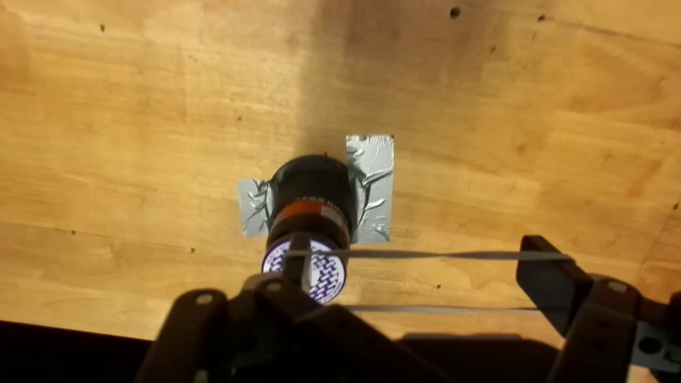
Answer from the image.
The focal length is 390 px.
At what distance from the camera does the point at column 493, row 108 appear? -> 37.7 cm
distance from camera to the point at column 134, row 313? -> 48.5 cm
the depth at the point at column 450, row 171? -> 40.5 cm
